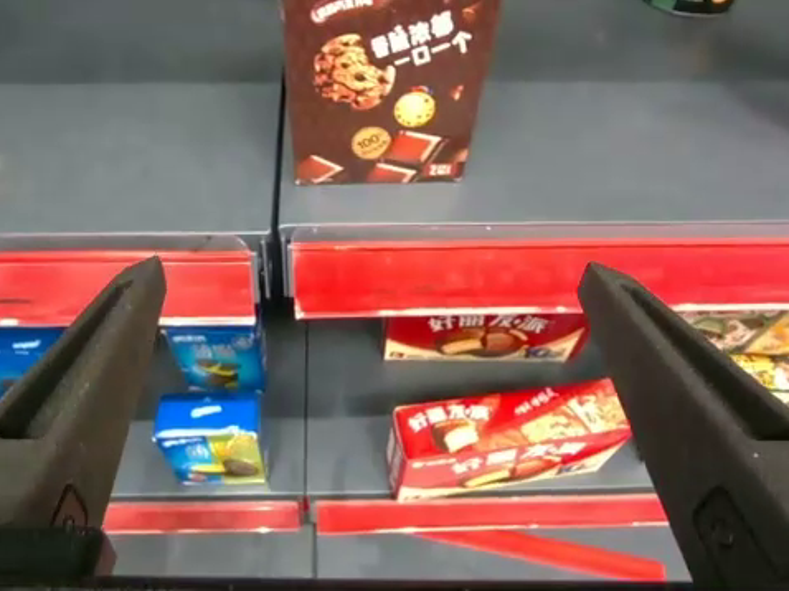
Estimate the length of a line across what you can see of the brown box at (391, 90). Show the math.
Actual span ≈ 9.5 cm
Edge pixels: (288, 90), (481, 90)
Span in pixels = 481 − 288 = 193 px
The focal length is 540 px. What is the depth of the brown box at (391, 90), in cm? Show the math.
Distance from the camera = focal length × actual span / span in pixels = 540 × 9.5 / 193 = 26.6 cm
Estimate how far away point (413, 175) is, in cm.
29.9
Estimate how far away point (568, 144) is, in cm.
32.6
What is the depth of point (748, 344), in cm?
66.6
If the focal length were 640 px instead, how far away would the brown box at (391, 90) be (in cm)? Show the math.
Distance from the camera = focal length × actual span / span in pixels = 640 × 9.5 / 193 = 31.5 cm
